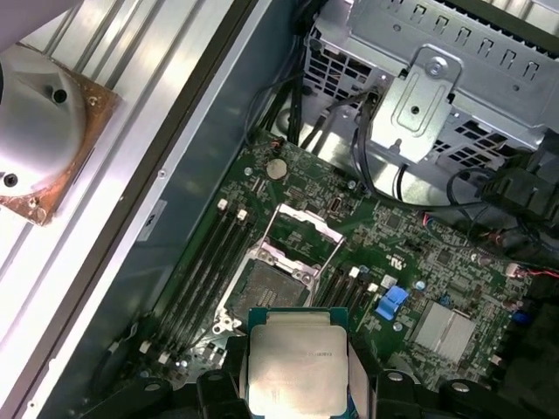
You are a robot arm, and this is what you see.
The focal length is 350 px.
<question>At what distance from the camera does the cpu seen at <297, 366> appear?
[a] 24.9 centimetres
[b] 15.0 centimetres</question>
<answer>b</answer>
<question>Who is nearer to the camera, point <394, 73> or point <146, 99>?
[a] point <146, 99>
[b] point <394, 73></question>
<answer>b</answer>
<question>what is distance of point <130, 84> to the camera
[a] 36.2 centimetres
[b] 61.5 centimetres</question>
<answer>a</answer>
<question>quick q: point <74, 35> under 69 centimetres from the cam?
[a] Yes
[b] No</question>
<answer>a</answer>
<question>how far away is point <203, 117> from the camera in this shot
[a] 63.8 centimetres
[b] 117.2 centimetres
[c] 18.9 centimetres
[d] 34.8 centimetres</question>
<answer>c</answer>
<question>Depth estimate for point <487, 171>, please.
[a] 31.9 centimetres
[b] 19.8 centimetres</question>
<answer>a</answer>
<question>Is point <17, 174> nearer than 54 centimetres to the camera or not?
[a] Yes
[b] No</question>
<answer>a</answer>
